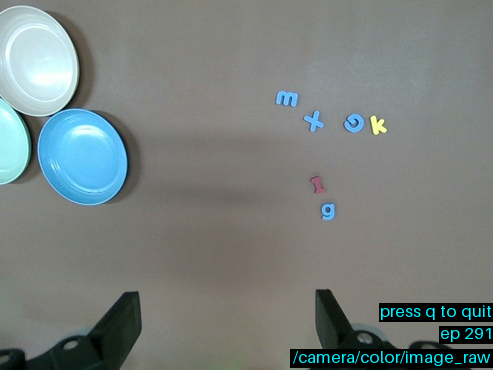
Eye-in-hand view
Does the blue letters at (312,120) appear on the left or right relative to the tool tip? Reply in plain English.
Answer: That's right.
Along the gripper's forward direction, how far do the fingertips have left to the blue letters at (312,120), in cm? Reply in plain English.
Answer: 39.3 centimeters in the pointing direction.
